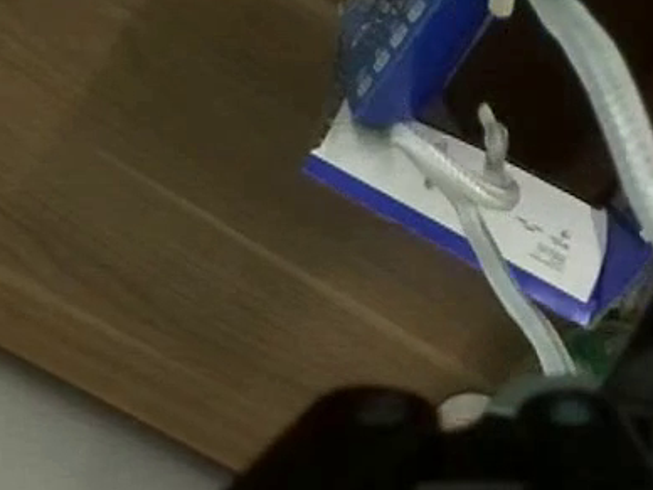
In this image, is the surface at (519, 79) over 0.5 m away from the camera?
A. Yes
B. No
A.
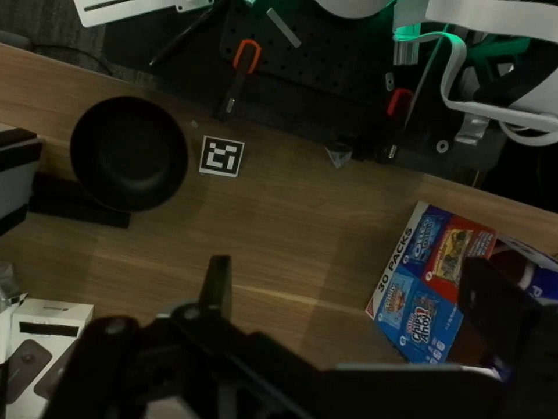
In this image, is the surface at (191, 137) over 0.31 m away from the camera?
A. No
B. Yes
B.
